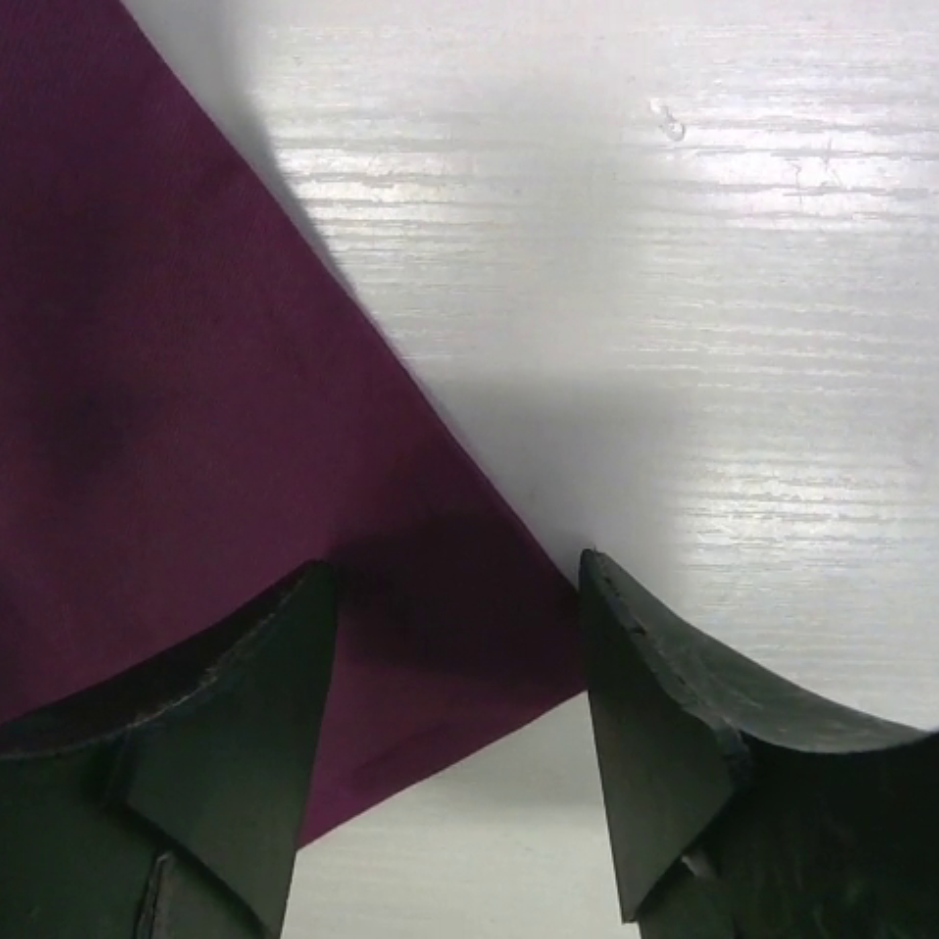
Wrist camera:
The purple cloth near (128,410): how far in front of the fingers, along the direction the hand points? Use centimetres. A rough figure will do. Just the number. 2
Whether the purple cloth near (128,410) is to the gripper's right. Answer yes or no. No
